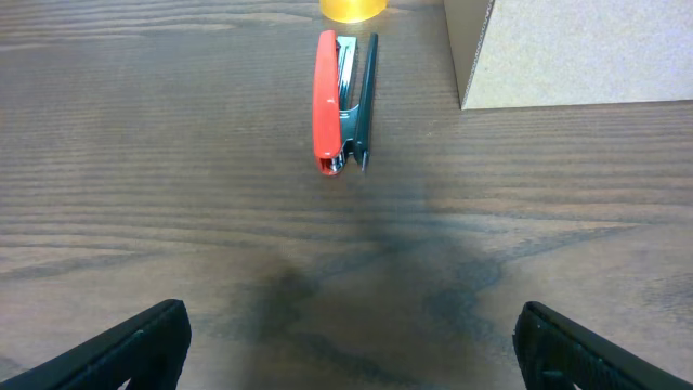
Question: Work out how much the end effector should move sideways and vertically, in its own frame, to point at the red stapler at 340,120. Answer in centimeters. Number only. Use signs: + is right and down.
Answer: -0.4, -2.2

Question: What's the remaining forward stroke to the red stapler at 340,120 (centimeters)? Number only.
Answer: 12.9

